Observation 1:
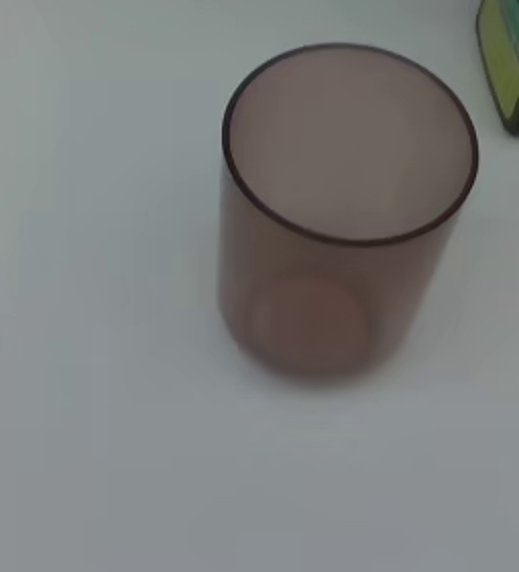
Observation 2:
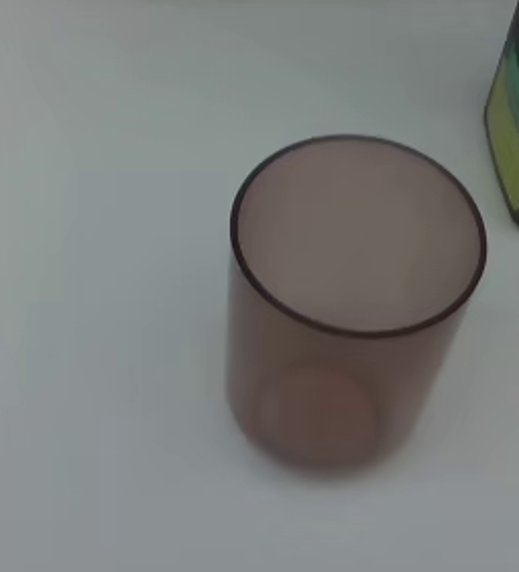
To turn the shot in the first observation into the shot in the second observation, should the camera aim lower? No
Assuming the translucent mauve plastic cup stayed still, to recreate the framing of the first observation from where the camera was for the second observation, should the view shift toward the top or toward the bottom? Toward the bottom
